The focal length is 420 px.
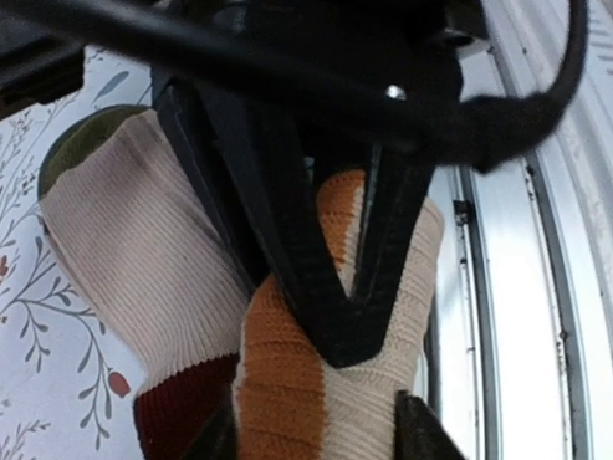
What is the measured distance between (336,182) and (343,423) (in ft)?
0.199

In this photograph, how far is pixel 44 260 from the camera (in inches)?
6.33

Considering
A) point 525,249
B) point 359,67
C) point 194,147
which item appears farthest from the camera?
point 525,249

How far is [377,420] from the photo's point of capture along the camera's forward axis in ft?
0.280

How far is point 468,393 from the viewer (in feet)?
0.375

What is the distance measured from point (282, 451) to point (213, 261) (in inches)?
2.79

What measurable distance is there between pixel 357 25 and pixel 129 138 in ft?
0.369

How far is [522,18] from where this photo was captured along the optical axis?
184mm

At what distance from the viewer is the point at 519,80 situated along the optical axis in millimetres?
166

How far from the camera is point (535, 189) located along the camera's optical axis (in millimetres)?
141

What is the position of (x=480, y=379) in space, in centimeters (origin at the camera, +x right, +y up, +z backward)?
(5.2, -4.6, -11.6)

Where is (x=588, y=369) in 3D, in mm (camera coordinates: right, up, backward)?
(87, -46, -108)

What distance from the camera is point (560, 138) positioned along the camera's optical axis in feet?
0.483

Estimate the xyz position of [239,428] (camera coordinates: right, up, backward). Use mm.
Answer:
(-14, -42, -83)

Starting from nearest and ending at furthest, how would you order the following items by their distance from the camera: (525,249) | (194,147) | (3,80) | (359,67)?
1. (3,80)
2. (359,67)
3. (194,147)
4. (525,249)

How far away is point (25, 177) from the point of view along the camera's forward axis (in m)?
0.188

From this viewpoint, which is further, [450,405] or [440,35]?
[450,405]

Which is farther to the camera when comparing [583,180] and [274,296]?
[583,180]

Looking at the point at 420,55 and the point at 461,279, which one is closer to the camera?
the point at 420,55

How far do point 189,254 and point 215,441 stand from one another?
7.2 centimetres

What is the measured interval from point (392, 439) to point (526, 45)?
186 mm

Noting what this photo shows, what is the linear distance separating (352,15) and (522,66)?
0.429 feet

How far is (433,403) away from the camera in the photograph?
116 millimetres
